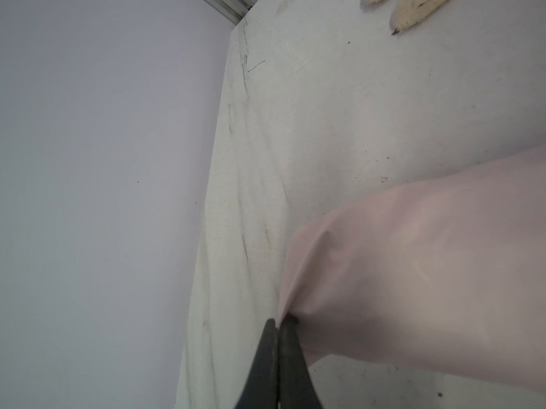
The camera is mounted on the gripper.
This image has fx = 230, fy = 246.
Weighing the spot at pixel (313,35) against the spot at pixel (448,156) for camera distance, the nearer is the spot at pixel (448,156).
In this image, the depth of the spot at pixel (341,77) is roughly 6.8 inches.
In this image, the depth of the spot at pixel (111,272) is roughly 11.2 inches.
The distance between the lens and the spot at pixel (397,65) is 5.5 inches.
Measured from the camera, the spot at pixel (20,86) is 9.6 inches away.
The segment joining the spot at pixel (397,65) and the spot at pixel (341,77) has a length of 1.7 inches.
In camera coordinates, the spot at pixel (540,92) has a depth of 3.4 inches.
